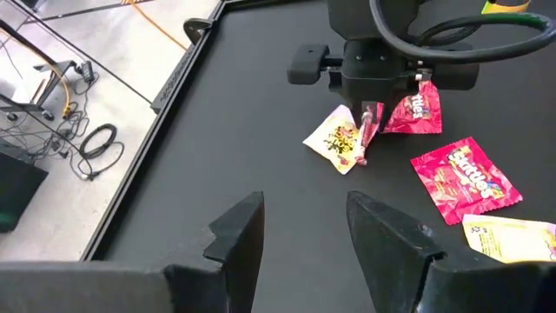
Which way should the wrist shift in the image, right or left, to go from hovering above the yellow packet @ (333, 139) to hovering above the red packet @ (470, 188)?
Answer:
right
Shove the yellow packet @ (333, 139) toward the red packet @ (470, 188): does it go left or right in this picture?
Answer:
right
